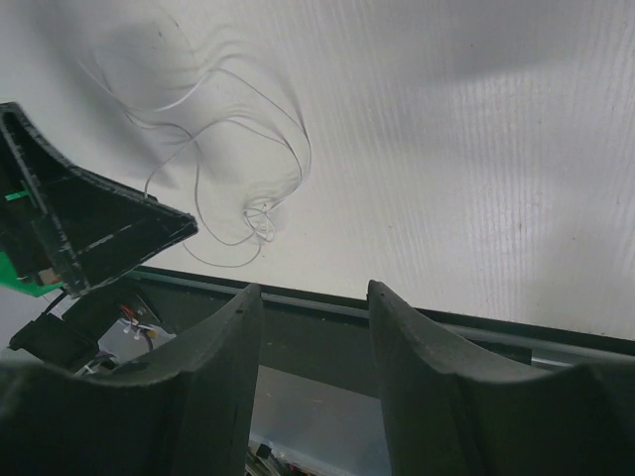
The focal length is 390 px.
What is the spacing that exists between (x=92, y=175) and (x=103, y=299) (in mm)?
420

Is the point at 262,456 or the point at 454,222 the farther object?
the point at 262,456

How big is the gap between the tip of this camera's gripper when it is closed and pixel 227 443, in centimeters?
6.9

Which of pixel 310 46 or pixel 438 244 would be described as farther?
pixel 438 244

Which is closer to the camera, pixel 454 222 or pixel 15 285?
pixel 454 222

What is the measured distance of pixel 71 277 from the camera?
0.20m

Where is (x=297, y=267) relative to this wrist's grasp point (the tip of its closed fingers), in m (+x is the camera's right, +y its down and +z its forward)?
(-0.018, 0.004, 0.193)

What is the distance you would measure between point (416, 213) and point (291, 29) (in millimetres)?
129

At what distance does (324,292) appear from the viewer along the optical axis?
350 mm

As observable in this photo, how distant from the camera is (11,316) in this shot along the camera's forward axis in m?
0.75

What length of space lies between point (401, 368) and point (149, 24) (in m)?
0.25

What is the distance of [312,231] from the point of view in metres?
0.30

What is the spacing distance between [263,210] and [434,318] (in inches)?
6.39

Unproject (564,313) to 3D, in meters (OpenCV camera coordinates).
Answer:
(0.160, 0.046, 0.250)

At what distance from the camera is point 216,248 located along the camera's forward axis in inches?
14.92

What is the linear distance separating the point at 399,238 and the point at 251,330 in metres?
0.17

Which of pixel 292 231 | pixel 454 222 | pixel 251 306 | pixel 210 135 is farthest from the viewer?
pixel 292 231

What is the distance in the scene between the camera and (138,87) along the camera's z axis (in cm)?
27.8

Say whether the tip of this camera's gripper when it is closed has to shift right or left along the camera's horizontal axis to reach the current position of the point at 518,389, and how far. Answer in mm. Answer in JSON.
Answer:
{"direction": "right", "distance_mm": 24}

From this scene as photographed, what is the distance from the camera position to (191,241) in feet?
1.28

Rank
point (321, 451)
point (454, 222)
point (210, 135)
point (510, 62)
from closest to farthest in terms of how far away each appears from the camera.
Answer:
point (510, 62), point (454, 222), point (210, 135), point (321, 451)

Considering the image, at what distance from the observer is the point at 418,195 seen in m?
0.24

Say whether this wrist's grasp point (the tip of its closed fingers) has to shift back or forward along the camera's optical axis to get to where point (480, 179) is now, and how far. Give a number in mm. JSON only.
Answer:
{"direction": "forward", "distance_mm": 63}

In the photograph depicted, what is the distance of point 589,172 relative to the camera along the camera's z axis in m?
0.18

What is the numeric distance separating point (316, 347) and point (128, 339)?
0.46 meters

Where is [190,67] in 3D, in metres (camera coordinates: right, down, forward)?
(-0.082, -0.112, 0.246)

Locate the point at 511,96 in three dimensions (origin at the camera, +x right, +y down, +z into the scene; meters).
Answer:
(0.090, -0.068, 0.178)
